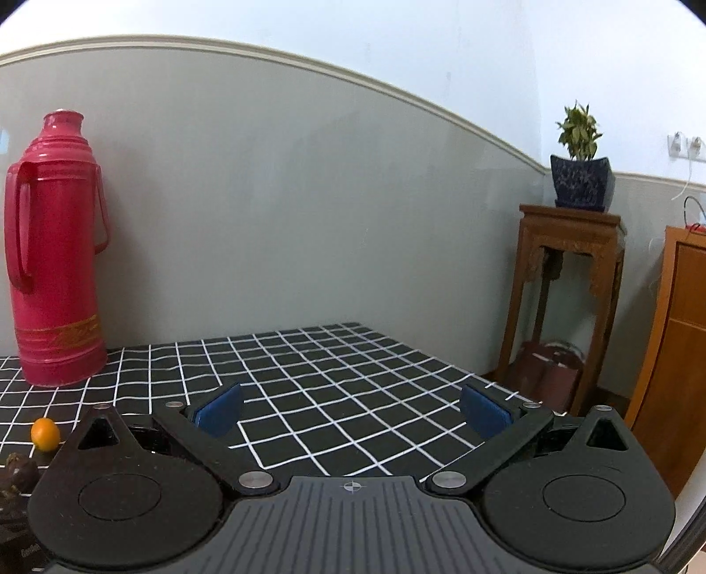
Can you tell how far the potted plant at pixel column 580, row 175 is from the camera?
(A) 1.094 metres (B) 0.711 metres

B

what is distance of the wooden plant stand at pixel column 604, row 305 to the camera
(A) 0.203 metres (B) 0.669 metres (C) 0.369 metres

B

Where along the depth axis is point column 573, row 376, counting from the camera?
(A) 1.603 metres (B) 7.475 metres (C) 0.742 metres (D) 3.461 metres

C

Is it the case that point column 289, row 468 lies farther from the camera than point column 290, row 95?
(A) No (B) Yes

A

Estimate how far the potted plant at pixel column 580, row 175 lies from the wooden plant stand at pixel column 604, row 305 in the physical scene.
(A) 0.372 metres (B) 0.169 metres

A

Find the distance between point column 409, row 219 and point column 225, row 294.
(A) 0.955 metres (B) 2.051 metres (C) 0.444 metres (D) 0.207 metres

C

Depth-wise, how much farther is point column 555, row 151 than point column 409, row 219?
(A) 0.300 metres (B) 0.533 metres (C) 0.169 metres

A

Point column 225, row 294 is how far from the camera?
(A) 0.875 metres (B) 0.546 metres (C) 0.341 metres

B

